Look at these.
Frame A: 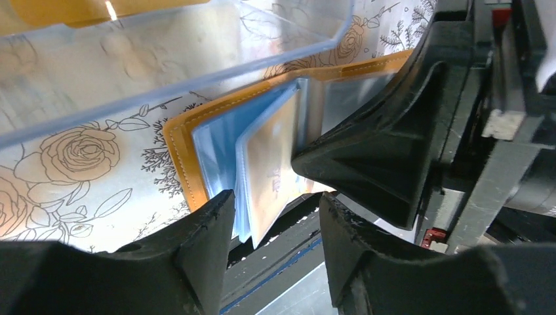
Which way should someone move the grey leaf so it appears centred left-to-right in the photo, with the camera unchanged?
Right.
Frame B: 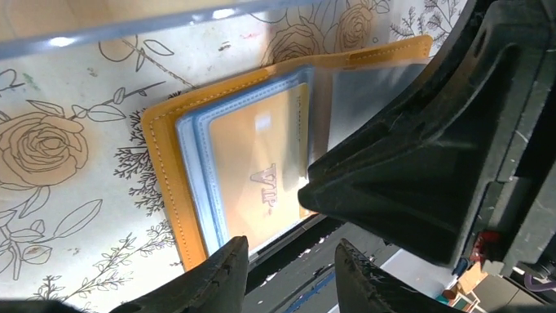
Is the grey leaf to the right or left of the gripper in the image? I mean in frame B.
Left.
